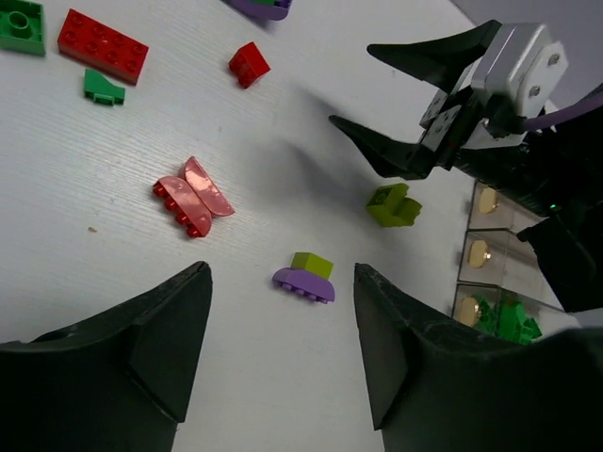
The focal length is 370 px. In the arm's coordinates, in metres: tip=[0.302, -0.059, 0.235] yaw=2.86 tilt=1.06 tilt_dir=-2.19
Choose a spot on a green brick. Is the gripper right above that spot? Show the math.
Green brick: at (306, 261)
Going straight down, the gripper lands at: (165, 263)
Error right in the picture ~ 0.135 m
Error up in the picture ~ 0.003 m
Picture right, in the arm's axes = (cos(yaw), sin(yaw)) = (cos(2.86), sin(2.86)) = (-0.961, 0.278)
Picture up, in the arm's axes = (-sin(yaw), cos(yaw)) = (-0.278, -0.961)
Move = error right * picture right + error up * picture up = 0.135 * (-0.961, 0.278) + 0.003 * (-0.278, -0.961) = (-0.131, 0.035) m
Target = tip + move = (0.302, -0.059) + (-0.131, 0.035) = (0.171, -0.024) m
Distance to move = sqrt((-0.131)**2 + 0.035**2) = 0.136 m
Lined up (within 0.02 m)? 0.136 >= 0.02, so no
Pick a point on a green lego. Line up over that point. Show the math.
Green lego: at (99, 89)
Going straight down, the gripper lands at: (165, 263)
Error right in the picture ~ -0.063 m
Error up in the picture ~ 0.146 m
Picture right, in the arm's axes = (cos(yaw), sin(yaw)) = (cos(2.86), sin(2.86)) = (-0.961, 0.278)
Picture up, in the arm's axes = (-sin(yaw), cos(yaw)) = (-0.278, -0.961)
Move = error right * picture right + error up * picture up = -0.063 * (-0.961, 0.278) + 0.146 * (-0.278, -0.961) = (0.020, -0.158) m
Target = tip + move = (0.302, -0.059) + (0.020, -0.158) = (0.322, -0.217) m
Distance to move = sqrt(0.020**2 + (-0.158)**2) = 0.159 m
Lined up to begin with (within 0.02 m)? 0.159 >= 0.02, so no
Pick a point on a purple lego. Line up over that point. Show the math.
Purple lego: at (304, 282)
Going straight down, the gripper lands at: (165, 263)
Error right in the picture ~ 0.132 m
Error up in the picture ~ -0.019 m
Picture right, in the arm's axes = (cos(yaw), sin(yaw)) = (cos(2.86), sin(2.86)) = (-0.961, 0.278)
Picture up, in the arm's axes = (-sin(yaw), cos(yaw)) = (-0.278, -0.961)
Move = error right * picture right + error up * picture up = 0.132 * (-0.961, 0.278) + (-0.019) * (-0.278, -0.961) = (-0.122, 0.055) m
Target = tip + move = (0.302, -0.059) + (-0.122, 0.055) = (0.180, -0.004) m
Distance to move = sqrt((-0.122)**2 + 0.055**2) = 0.134 m
Lined up to begin with (within 0.02 m)? 0.134 >= 0.02, so no
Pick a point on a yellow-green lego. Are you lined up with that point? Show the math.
Yellow-green lego: at (390, 207)
Going straight down, the gripper lands at: (165, 263)
Error right in the picture ~ 0.244 m
Error up in the picture ~ 0.066 m
Picture right, in the arm's axes = (cos(yaw), sin(yaw)) = (cos(2.86), sin(2.86)) = (-0.961, 0.278)
Picture up, in the arm's axes = (-sin(yaw), cos(yaw)) = (-0.278, -0.961)
Move = error right * picture right + error up * picture up = 0.244 * (-0.961, 0.278) + 0.066 * (-0.278, -0.961) = (-0.253, 0.004) m
Target = tip + move = (0.302, -0.059) + (-0.253, 0.004) = (0.049, -0.055) m
Distance to move = sqrt((-0.253)**2 + 0.004**2) = 0.253 m
Lined up (within 0.02 m)? 0.253 >= 0.02, so no
